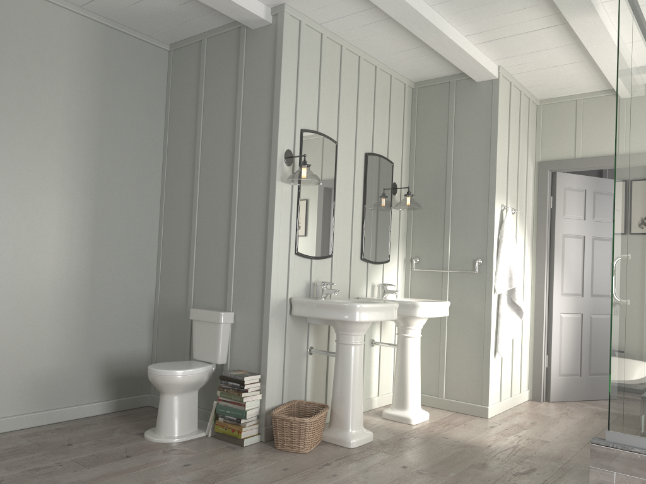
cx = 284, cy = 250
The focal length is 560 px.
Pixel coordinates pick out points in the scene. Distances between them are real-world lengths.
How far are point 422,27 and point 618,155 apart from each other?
178cm

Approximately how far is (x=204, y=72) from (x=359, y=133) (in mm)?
1233

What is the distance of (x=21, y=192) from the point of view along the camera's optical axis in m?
3.48

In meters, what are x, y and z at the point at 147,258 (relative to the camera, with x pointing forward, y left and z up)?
(4.20, 1.03, -0.06)

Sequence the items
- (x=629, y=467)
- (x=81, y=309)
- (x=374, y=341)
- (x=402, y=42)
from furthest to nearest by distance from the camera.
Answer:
1. (x=374, y=341)
2. (x=402, y=42)
3. (x=81, y=309)
4. (x=629, y=467)

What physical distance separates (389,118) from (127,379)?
291 centimetres

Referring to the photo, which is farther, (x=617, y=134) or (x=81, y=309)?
(x=81, y=309)

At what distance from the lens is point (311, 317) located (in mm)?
3767

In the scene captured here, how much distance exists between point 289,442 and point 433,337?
6.17ft

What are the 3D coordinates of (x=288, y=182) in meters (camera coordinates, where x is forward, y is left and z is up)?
(3.59, -0.03, 0.44)

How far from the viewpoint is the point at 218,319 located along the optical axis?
362 cm

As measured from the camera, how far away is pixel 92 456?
3062 mm

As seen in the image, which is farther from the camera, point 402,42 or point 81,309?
point 402,42

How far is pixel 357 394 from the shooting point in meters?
3.53

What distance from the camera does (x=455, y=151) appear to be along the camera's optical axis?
464 cm

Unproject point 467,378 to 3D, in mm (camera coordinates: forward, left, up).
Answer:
(4459, -1469, -1022)

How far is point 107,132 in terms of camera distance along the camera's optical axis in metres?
3.94

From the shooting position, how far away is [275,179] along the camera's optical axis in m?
3.53

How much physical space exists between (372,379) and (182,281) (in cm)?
170

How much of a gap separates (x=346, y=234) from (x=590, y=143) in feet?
8.22

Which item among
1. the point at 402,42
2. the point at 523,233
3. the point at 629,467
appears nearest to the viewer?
the point at 629,467

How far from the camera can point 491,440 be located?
3.74 metres

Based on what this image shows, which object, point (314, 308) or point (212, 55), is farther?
point (212, 55)
